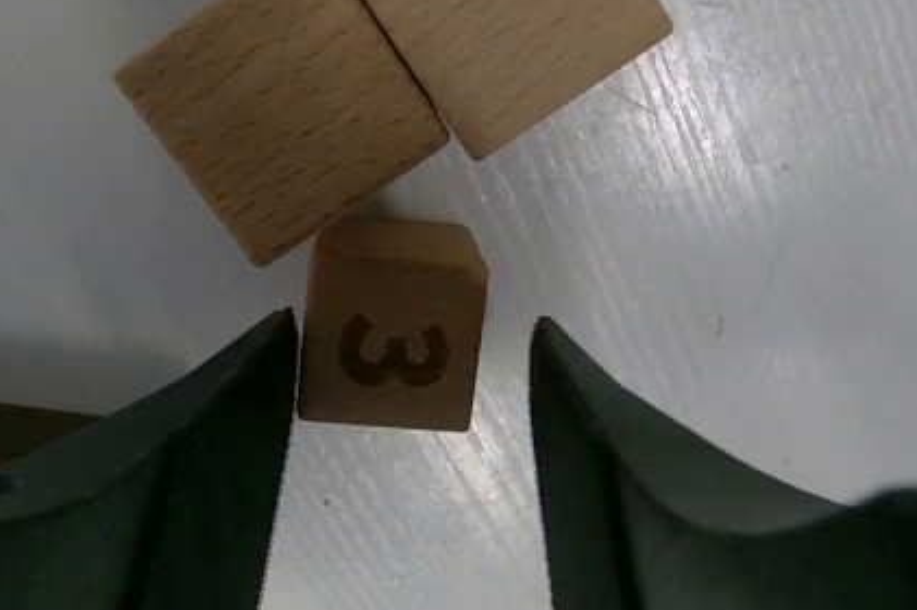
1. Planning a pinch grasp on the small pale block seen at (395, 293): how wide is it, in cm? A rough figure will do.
About 3 centimeters
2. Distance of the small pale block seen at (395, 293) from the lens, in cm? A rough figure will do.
About 14 centimeters
